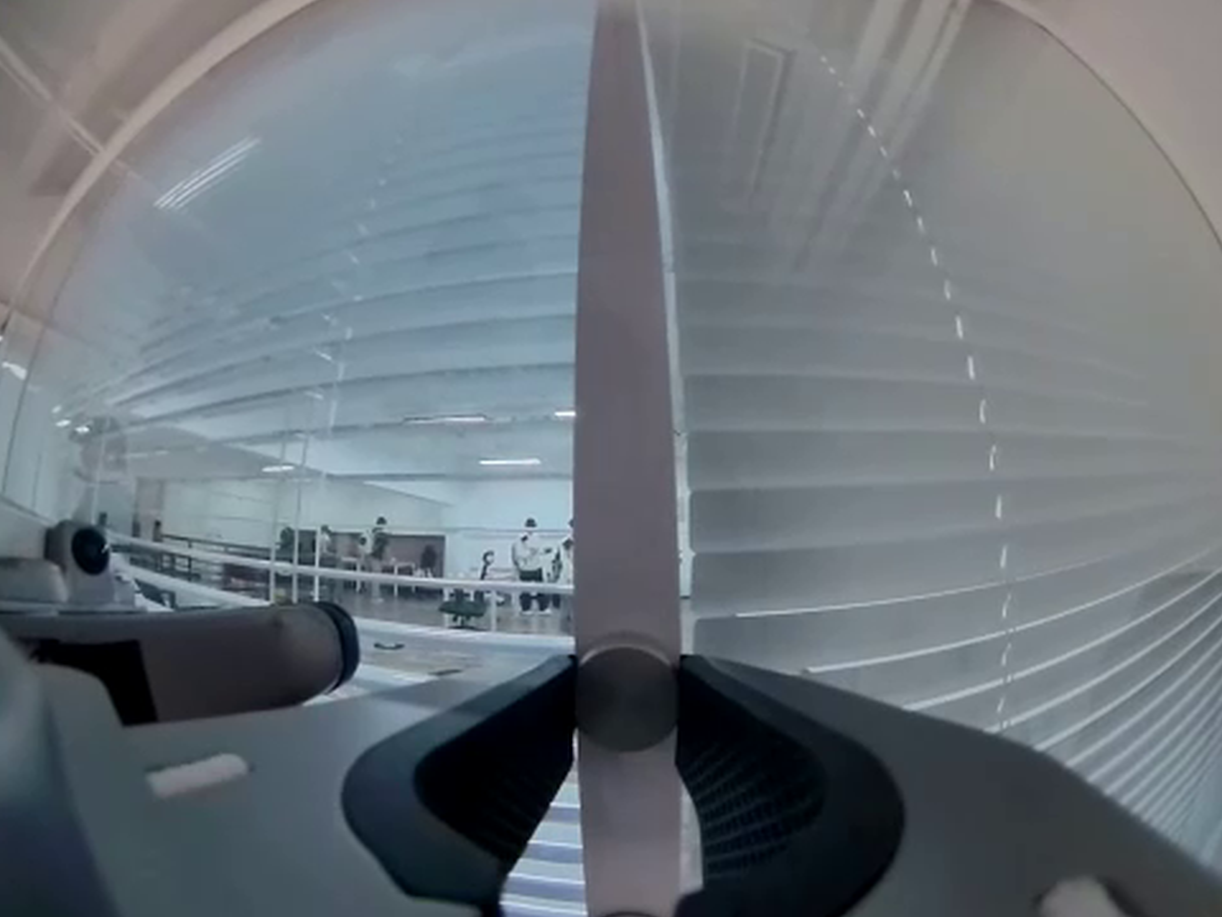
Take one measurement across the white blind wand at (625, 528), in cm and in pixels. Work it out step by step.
True size ≈ 2.9 cm
Opposite edges: (576, 528), (675, 528)
Size in the image = 675 − 576 = 99 px
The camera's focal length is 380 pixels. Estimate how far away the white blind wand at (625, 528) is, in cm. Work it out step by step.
Depth = focal length × true size / size in the image = 380 × 2.9 / 99 = 11.1 cm
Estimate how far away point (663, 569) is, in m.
0.107
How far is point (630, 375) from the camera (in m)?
0.115
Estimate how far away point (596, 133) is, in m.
0.130
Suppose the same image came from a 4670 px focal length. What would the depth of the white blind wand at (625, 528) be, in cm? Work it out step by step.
Depth = focal length × true size / size in the image = 4670 × 2.9 / 99 = 136.8 cm
